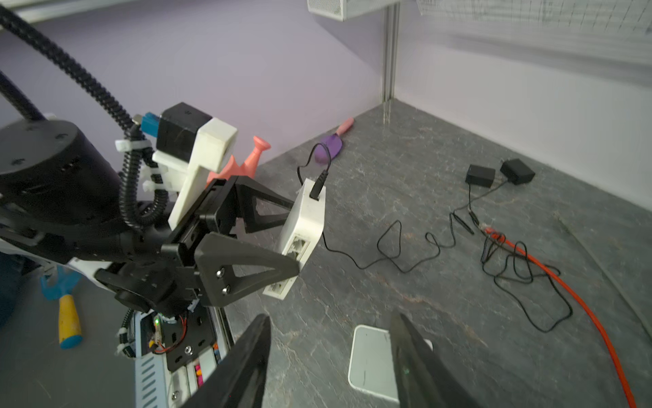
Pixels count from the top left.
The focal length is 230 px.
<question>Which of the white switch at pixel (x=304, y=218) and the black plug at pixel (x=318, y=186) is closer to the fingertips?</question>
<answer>the white switch</answer>
